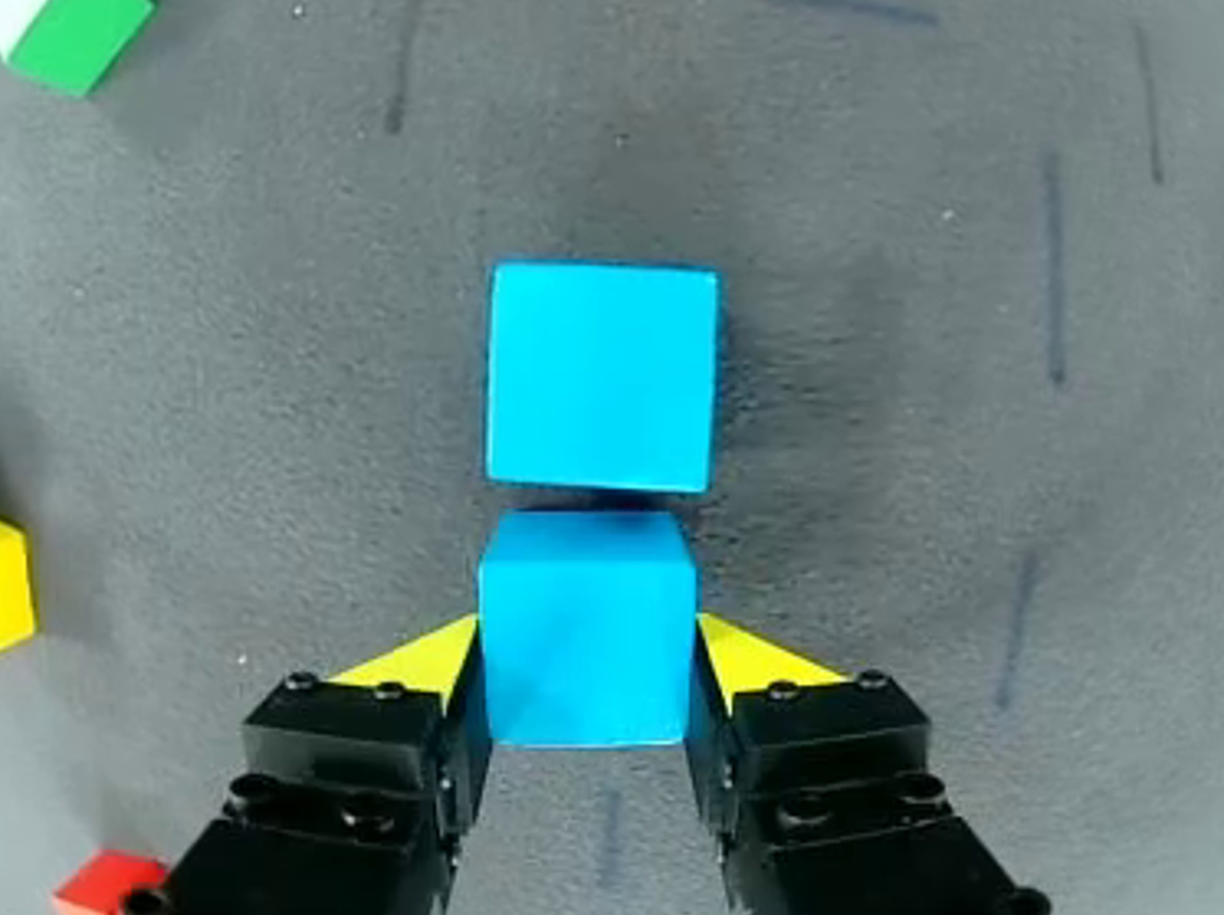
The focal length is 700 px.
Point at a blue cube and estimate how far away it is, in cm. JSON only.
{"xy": [585, 614], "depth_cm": 8.8}
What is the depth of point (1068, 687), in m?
0.117
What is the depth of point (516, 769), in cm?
12.4
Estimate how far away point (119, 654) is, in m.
0.128
